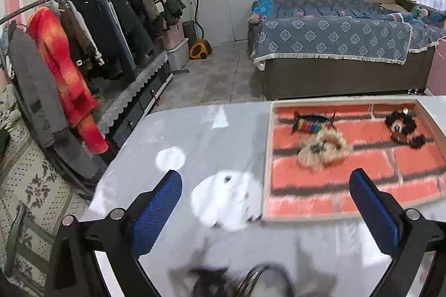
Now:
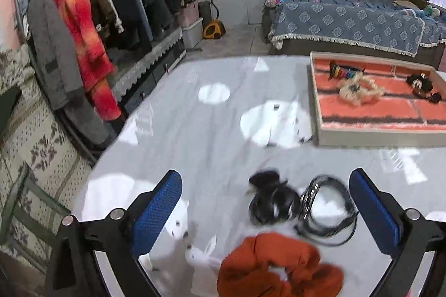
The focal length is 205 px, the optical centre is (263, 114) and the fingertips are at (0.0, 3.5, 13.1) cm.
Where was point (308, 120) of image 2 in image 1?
[259, 193]
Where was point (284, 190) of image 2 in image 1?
[221, 279]
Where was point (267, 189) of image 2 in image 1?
[206, 277]
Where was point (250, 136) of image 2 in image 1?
[199, 215]
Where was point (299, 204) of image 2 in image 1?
[236, 292]
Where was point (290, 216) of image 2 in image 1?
out of view
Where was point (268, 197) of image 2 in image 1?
[207, 284]
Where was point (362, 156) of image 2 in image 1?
[315, 238]
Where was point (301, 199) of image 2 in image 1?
[237, 289]
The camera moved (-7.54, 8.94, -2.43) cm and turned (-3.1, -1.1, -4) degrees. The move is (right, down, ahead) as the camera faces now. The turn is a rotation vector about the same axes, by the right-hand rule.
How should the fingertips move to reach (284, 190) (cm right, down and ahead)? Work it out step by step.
Same point in image 1: (221, 279)
Lens distortion: too large to triangulate
Estimated depth ≈ 18.4 cm
Right of the camera ≈ 2.0 cm
Down from the camera ≈ 7.1 cm
Offset = (right, down, depth) − fingertips = (2.0, 7.1, 18.4) − (0.0, 3.5, 13.1) = (2.0, 3.6, 5.3) cm
If I closed now, would that point be between the fingertips? no
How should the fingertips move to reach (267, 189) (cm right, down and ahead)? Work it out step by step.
Same point in image 1: (206, 277)
Lens distortion: too large to triangulate
Estimated depth ≈ 18.8 cm
Right of the camera ≈ 0.4 cm
Down from the camera ≈ 7.2 cm
Offset = (right, down, depth) − fingertips = (0.4, 7.2, 18.8) − (0.0, 3.5, 13.1) = (0.4, 3.7, 5.7) cm
If I closed now, would that point be between the fingertips? no
